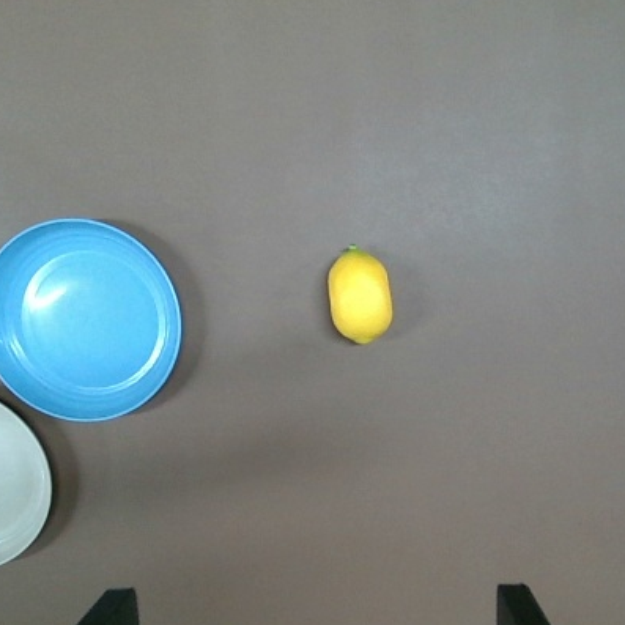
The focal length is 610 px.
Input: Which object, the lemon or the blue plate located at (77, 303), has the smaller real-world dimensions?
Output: The lemon.
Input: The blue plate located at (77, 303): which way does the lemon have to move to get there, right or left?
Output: Left.
